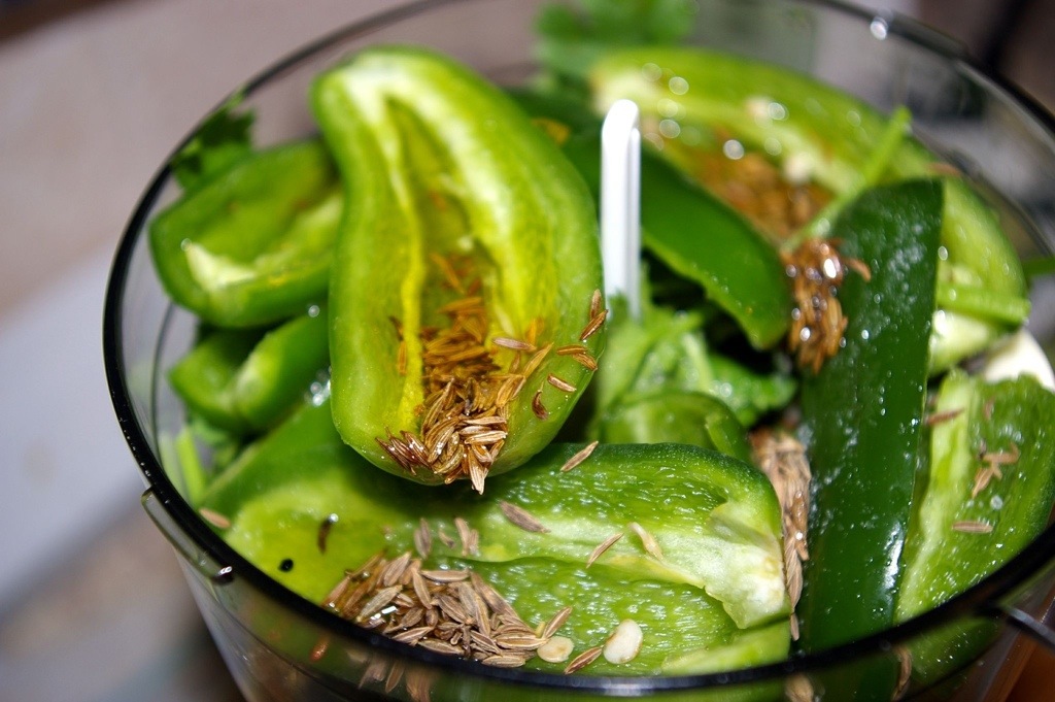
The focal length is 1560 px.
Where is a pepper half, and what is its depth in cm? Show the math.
Pixel: (535, 538)
Endpoints: (210, 488), (780, 576)
Size in the image = √((780 − 210)² + (576 − 488)²) = 577 px
Real size ≈ 6.8 cm
Depth = focal length × real size ÷ size in the image = 1560 × 6.8 ÷ 577 = 18.4 cm
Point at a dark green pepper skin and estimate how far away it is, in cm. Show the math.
Pixel: (871, 422)
Endpoints: (849, 688), (899, 185)
Size in the image = √((899 − 849)² + (688 − 185)²) = 505 px
Real size ≈ 6.4 cm
Depth = focal length × real size ÷ size in the image = 1560 × 6.4 ÷ 505 = 19.8 cm
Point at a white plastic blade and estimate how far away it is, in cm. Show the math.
Pixel: (621, 202)
Endpoints: (619, 100), (634, 318)
Size in the image = √((634 − 619)² + (318 − 100)²) = 219 px
Real size ≈ 2.9 cm
Depth = focal length × real size ÷ size in the image = 1560 × 2.9 ÷ 219 = 20.7 cm
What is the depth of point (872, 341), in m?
0.204
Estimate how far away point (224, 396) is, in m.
0.218
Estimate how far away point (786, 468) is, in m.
0.204
